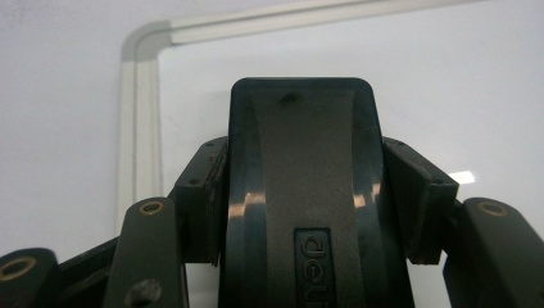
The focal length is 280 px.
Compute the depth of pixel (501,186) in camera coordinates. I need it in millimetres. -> About 110 millimetres from the camera.
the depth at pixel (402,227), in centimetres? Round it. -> Around 8 centimetres.
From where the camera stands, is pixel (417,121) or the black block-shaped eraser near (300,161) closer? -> the black block-shaped eraser near (300,161)
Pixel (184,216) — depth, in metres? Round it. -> It's roughly 0.07 metres from the lens.
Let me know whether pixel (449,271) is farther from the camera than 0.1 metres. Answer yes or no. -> No.
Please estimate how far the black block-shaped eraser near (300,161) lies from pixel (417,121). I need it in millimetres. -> They're about 69 millimetres apart.
